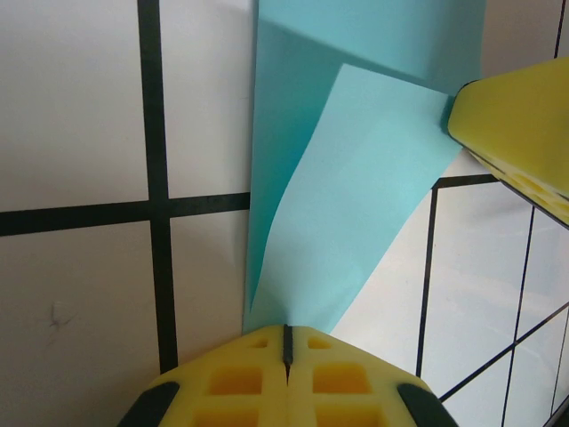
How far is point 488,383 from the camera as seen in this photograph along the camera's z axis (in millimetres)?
191

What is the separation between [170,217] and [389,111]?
66mm

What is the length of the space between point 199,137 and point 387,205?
0.061 meters

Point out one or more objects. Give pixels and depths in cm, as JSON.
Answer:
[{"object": "paper", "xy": [356, 196], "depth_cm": 9.8}]

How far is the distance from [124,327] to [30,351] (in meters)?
0.016

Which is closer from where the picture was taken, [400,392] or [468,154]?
[400,392]

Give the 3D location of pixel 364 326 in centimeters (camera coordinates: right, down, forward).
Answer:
(2.7, 3.7, 11.7)

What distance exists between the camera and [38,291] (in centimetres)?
6.1

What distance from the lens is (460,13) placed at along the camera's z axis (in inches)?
4.76

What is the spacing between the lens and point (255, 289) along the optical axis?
0.087 m

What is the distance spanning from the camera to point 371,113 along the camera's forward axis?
0.096 meters

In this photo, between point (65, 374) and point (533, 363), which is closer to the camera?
point (65, 374)

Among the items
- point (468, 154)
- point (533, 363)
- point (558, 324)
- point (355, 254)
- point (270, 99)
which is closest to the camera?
point (270, 99)

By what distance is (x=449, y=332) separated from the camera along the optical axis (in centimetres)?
15.3

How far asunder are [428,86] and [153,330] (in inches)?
4.35

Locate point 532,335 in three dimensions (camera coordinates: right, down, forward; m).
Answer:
(0.159, 0.077, 0.222)

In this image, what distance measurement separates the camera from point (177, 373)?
67 mm

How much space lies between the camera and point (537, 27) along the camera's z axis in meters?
0.158
